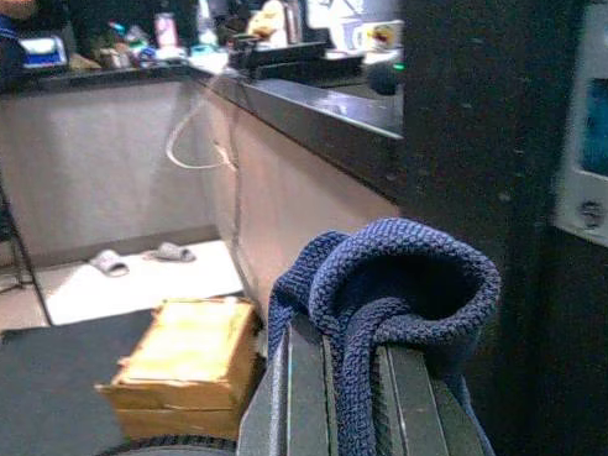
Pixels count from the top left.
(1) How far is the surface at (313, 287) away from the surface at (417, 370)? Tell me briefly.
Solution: 0.022 m or so.
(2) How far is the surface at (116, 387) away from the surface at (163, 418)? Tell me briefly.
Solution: 0.122 m or so.
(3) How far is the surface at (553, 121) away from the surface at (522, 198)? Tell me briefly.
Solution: 0.034 m or so.
